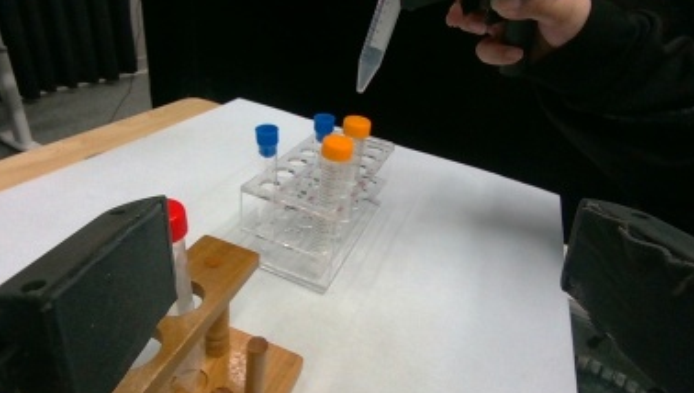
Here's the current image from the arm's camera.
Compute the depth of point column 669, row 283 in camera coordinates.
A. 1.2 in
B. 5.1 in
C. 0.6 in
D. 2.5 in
D.
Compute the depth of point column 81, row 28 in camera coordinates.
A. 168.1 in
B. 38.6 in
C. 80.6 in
C.
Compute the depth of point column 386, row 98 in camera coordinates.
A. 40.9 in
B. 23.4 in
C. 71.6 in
A.
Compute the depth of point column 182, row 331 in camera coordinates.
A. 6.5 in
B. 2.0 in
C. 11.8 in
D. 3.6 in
A.
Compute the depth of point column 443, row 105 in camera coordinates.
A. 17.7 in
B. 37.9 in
B.
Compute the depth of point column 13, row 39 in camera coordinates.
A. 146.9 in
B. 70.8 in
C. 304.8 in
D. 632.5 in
B.
